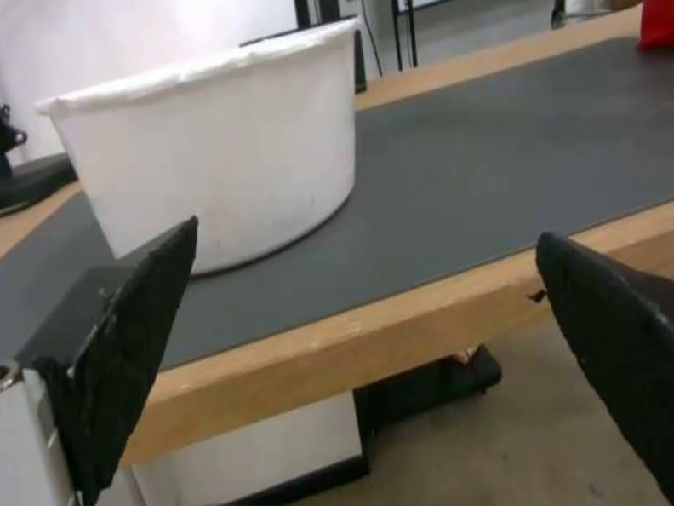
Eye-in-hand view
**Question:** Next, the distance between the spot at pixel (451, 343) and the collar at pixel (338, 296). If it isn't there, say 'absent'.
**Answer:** absent

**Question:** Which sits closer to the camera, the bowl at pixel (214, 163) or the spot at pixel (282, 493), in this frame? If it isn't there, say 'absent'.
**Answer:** The bowl at pixel (214, 163)

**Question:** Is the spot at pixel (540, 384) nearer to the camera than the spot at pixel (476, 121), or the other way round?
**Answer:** The spot at pixel (476, 121)

